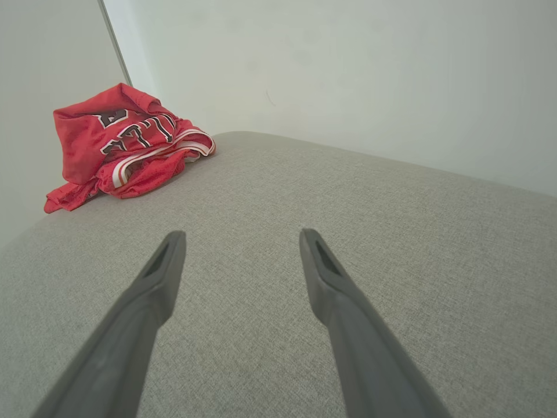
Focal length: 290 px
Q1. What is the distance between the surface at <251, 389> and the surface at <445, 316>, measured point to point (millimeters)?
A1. around 129 mm

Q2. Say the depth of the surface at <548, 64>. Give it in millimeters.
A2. around 378 mm

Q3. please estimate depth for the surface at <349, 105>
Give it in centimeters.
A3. around 57.9 cm

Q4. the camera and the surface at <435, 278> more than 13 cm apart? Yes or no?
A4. yes

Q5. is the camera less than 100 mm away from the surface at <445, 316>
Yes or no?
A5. no

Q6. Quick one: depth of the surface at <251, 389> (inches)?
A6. around 6.2 in

